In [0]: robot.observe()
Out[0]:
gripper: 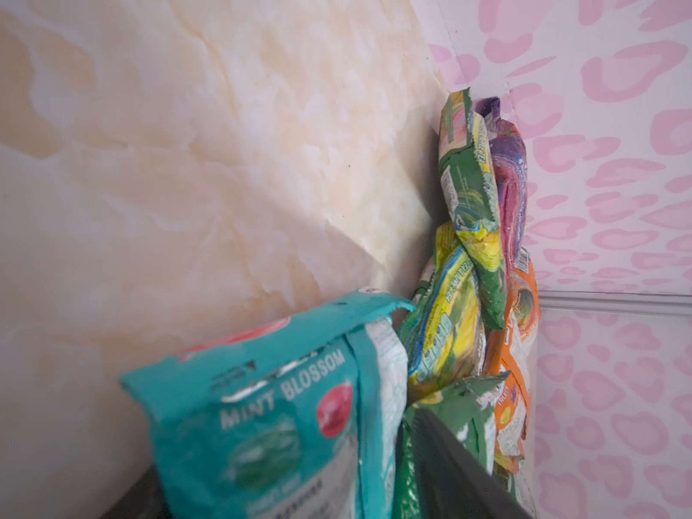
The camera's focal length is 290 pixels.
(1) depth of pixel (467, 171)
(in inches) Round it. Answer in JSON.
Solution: {"result_in": 8}
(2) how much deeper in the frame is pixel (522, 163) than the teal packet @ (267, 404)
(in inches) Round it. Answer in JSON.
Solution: {"result_in": 9}
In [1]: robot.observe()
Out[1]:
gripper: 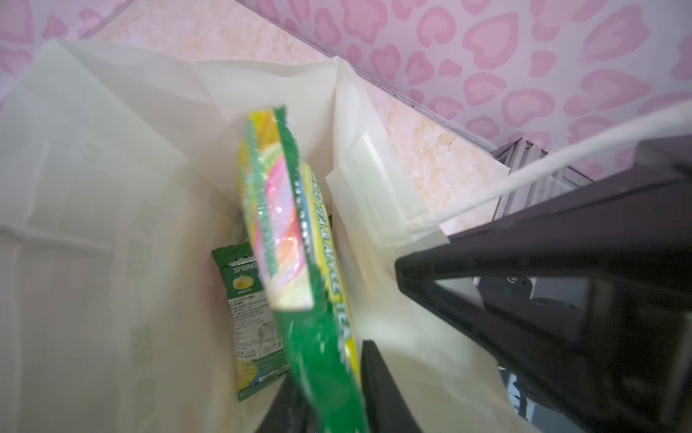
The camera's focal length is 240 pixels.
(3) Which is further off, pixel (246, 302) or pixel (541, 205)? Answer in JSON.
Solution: {"result": "pixel (246, 302)"}
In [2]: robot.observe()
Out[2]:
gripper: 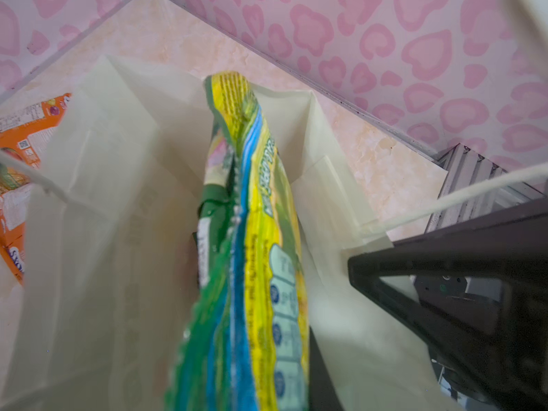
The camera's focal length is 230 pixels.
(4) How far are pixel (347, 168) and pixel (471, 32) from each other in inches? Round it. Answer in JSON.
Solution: {"result_in": 14}
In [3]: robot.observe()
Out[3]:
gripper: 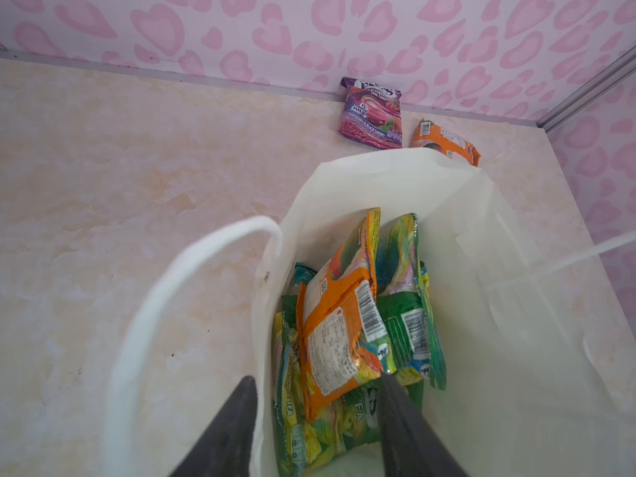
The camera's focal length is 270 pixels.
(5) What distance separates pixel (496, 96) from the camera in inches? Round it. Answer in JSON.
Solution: {"result_in": 25}
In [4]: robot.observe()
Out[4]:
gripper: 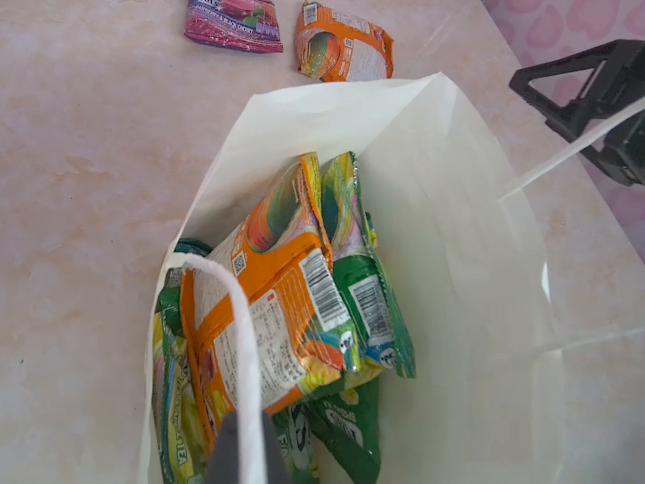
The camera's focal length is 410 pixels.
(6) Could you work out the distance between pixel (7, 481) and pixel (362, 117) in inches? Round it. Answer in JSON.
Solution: {"result_in": 14}
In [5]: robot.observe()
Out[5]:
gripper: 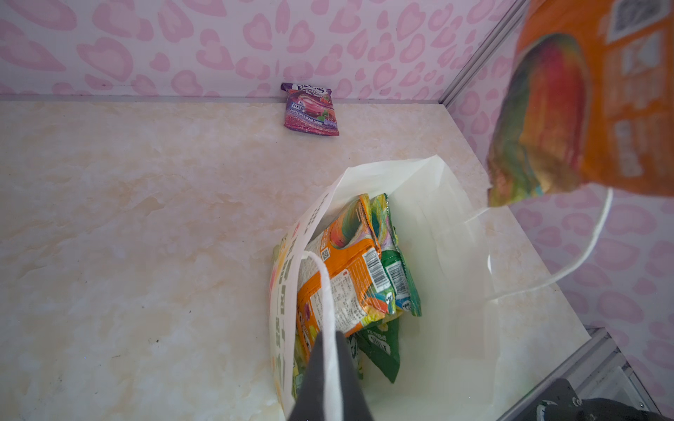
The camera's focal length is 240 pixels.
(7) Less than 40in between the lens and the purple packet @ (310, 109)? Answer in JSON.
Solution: {"result": true}
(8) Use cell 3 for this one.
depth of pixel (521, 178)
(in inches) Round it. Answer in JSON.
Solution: {"result_in": 24}
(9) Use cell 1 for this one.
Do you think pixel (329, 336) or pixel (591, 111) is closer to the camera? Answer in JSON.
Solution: {"result": "pixel (329, 336)"}
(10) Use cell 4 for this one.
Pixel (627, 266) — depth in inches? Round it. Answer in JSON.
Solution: {"result_in": 26}
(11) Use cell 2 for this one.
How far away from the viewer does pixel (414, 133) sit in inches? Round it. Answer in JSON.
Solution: {"result_in": 19}
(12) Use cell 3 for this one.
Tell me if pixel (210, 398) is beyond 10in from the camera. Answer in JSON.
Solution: {"result": true}
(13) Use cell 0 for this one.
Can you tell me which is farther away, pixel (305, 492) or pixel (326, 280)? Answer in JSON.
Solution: {"result": "pixel (326, 280)"}
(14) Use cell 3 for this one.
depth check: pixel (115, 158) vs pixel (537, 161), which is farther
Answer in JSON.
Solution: {"result": "pixel (537, 161)"}
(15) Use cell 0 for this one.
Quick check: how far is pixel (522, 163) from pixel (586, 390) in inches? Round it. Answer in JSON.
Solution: {"result_in": 24}
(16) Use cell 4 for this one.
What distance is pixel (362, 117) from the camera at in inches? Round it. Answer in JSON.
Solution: {"result_in": 9}
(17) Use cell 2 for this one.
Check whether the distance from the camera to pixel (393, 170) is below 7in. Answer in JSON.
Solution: {"result": false}
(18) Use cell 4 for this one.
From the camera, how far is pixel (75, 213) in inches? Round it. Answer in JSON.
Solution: {"result_in": 14}
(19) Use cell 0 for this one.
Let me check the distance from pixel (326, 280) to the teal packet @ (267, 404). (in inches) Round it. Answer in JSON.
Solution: {"result_in": 3}
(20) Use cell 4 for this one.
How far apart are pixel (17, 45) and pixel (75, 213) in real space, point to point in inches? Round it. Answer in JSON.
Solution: {"result_in": 8}
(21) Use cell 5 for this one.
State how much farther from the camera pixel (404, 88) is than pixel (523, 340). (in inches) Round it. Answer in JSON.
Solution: {"result_in": 9}
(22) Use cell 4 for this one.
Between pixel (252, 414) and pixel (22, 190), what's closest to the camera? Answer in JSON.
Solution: {"result": "pixel (252, 414)"}
